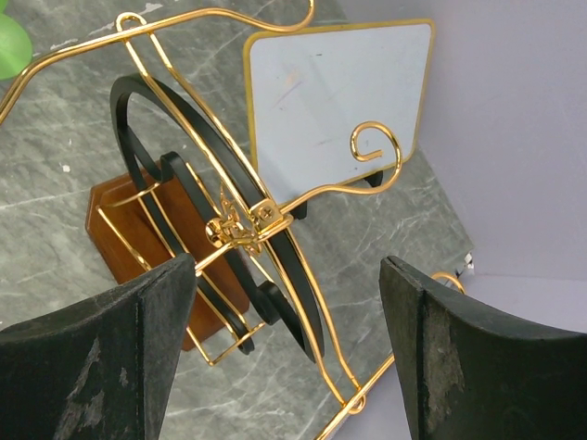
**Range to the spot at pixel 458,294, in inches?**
roughly 3.8 inches

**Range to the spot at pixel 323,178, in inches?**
roughly 19.9 inches

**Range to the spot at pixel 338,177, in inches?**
roughly 20.6 inches

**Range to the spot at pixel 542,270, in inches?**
roughly 23.3 inches

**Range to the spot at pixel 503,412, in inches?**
roughly 2.4 inches

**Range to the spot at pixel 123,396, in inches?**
roughly 3.5 inches

